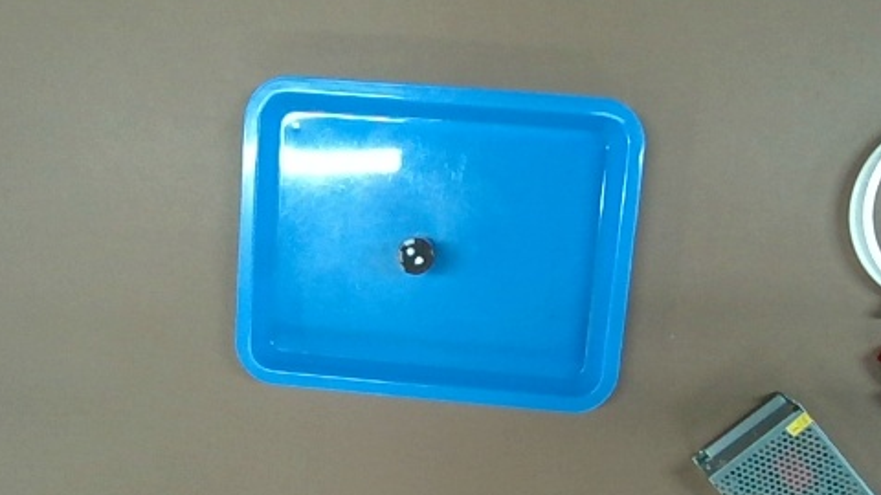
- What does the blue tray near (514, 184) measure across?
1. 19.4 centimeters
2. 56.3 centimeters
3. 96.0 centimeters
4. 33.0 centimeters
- 4
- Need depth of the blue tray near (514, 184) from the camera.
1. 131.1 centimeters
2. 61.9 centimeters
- 2
